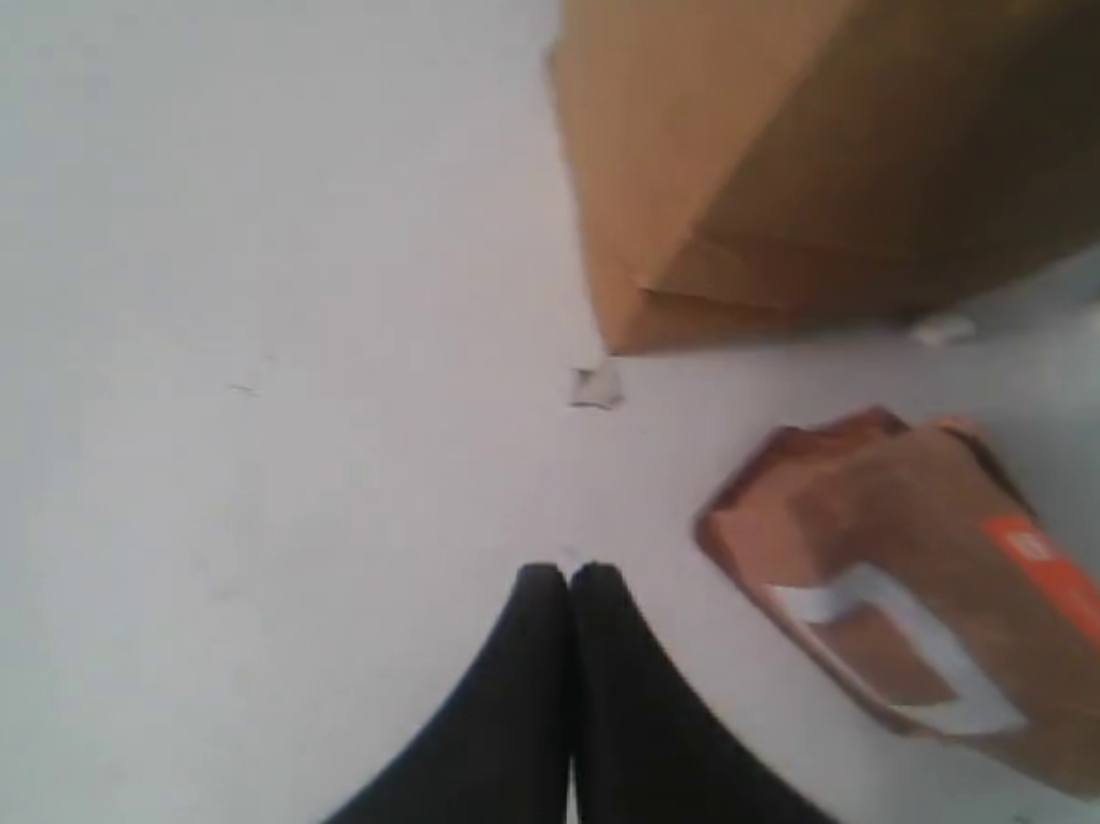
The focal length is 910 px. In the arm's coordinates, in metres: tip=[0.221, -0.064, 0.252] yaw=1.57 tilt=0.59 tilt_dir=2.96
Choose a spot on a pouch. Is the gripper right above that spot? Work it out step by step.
Pouch: pixel (937, 586)
Spot straight below the gripper: (486, 607)
Error right in the image ~ 0.110 m
Error up in the image ~ 0.007 m
Image right, in the arm's axes = (cos(yaw), sin(yaw)) = (cos(1.57), sin(1.57)) = (0.001, 1.000)
Image up, in the arm's axes = (-sin(yaw), cos(yaw)) = (-1.000, 0.001)
Move = error right * image right + error up * image up = 0.110 * (0.001, 1.000) + 0.007 * (-1.000, 0.001) = (-0.007, 0.110) m
New position = tip + move = (0.221, -0.064) + (-0.007, 0.110) = (0.214, 0.046) m
Distance to move = sqrt((-0.007)**2 + 0.110**2) = 0.110 m
Lined up (within 0.02 m)? 0.110 >= 0.02, so no
